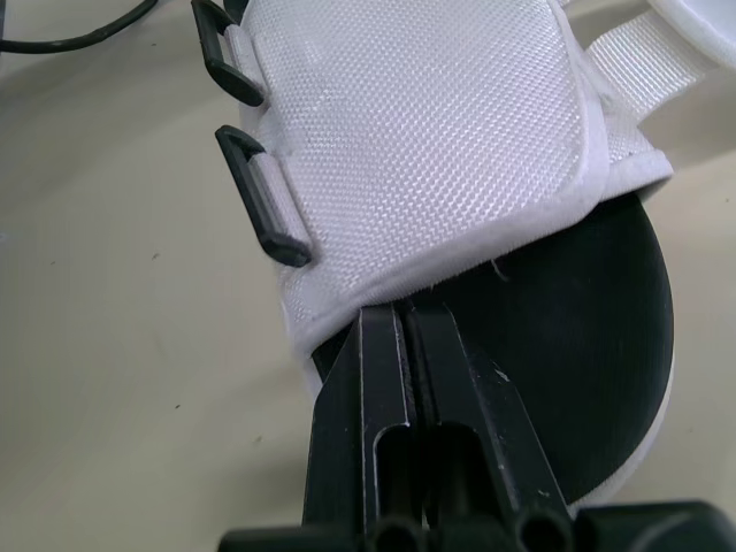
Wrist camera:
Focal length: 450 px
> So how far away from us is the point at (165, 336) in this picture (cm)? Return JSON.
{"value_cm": 14.2}
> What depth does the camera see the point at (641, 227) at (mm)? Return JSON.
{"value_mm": 100}
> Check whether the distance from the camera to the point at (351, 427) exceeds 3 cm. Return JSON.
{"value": true}
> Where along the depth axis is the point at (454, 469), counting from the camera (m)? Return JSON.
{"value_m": 0.061}
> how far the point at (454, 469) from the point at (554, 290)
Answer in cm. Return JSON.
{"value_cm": 5.2}
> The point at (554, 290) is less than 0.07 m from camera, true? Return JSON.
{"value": false}
